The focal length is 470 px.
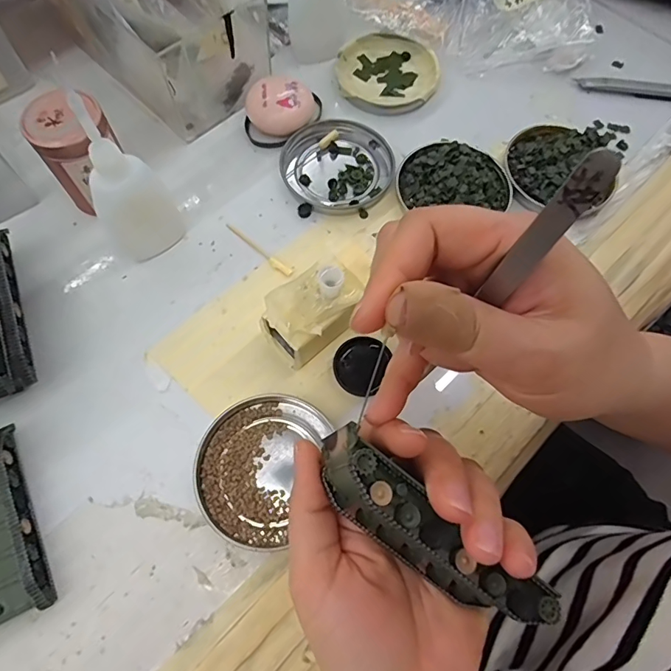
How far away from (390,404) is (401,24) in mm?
344

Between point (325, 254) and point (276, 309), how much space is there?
0.05 meters

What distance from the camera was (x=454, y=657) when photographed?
0.19 metres

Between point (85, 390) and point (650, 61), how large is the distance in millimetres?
499

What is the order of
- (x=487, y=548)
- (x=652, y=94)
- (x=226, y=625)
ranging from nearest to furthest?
(x=487, y=548) → (x=226, y=625) → (x=652, y=94)

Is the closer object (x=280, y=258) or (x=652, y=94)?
(x=280, y=258)

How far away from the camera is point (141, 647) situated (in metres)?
0.23

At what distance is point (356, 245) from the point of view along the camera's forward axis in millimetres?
278

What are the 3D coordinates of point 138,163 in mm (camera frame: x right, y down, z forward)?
(-109, -96, 261)

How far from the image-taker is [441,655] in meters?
0.19

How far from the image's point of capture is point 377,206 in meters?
0.33

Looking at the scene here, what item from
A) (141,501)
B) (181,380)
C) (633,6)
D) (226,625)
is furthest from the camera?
(633,6)

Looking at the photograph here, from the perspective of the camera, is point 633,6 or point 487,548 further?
point 633,6

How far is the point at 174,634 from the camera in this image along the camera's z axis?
230mm

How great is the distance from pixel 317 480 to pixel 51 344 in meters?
0.20

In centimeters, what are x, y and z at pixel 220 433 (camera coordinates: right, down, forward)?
(-6.5, 5.5, 26.3)

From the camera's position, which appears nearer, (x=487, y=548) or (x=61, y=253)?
(x=487, y=548)

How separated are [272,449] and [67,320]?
15.3cm

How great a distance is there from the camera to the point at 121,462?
0.848 ft

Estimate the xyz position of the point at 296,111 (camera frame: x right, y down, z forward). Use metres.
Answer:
(-0.028, -0.160, 0.335)

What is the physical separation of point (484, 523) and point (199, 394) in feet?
0.58

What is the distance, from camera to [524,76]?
371mm

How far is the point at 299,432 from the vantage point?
0.877 feet
